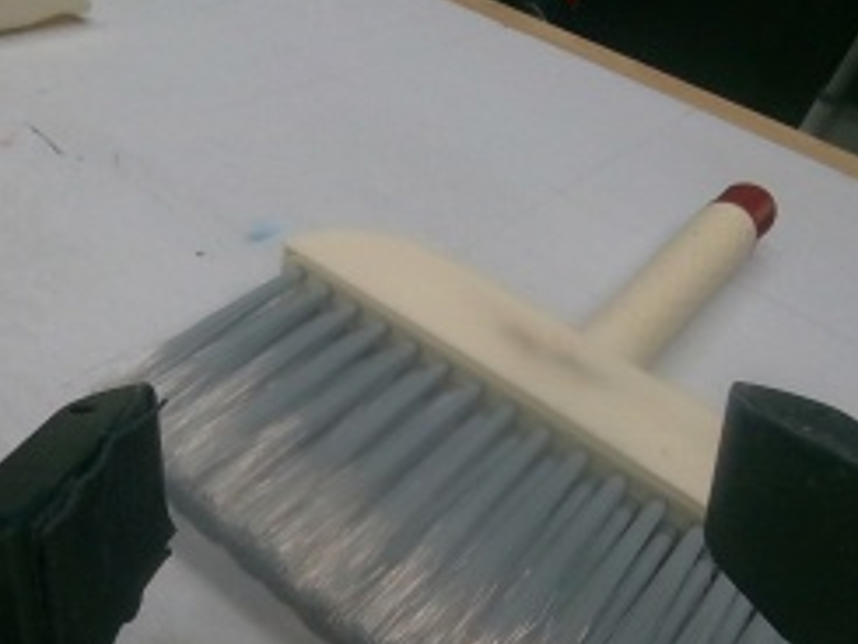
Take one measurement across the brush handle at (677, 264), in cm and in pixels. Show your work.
Actual size: about 2.1 cm
Edges: (661, 248), (708, 295)
Apparent size = sqrt((708 - 661)^2 + (295 - 248)^2) = 66 px
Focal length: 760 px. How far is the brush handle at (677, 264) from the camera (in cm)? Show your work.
Distance from the camera = focal length * actual size / apparent size = 760 * 2.1 / 66 = 24.2 cm
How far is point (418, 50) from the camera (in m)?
0.383
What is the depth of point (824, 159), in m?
0.429
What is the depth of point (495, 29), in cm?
42.7
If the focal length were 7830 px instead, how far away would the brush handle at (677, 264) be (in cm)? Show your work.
Distance from the camera = focal length * actual size / apparent size = 7830 * 2.1 / 66 = 249.1 cm
